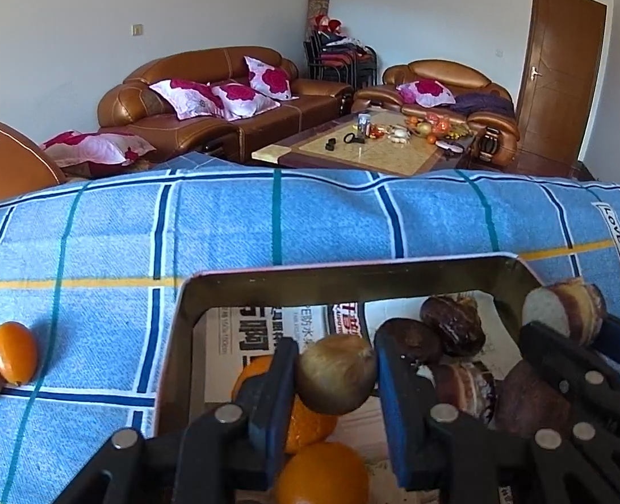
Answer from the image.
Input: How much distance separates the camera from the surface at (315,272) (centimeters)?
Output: Approximately 18 centimeters.
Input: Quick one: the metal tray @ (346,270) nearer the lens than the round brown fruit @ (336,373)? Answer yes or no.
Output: No.
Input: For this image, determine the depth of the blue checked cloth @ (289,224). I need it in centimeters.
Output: Approximately 22 centimeters.
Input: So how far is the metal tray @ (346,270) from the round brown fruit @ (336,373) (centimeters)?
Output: Approximately 9 centimeters.
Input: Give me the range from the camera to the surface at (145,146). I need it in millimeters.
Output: Approximately 1390 millimeters.
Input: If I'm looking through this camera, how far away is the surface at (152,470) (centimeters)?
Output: Approximately 6 centimeters.
